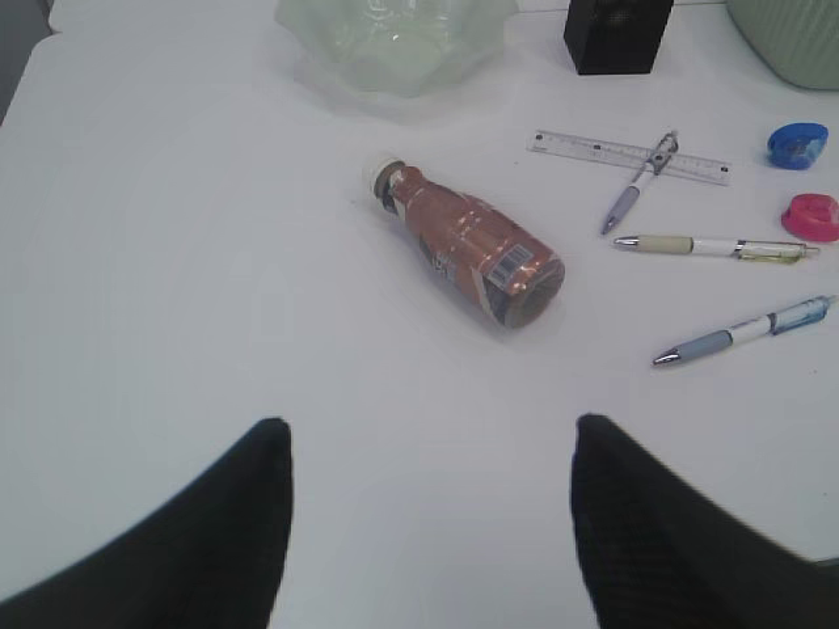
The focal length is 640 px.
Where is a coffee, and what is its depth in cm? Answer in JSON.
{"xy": [469, 247], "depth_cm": 40.9}
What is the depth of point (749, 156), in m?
0.547
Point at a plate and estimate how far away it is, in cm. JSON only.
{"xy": [390, 38], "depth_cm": 63.4}
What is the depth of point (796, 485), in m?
0.368
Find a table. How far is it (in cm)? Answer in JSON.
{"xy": [172, 288], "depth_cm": 44.6}
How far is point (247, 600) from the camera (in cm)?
9.4
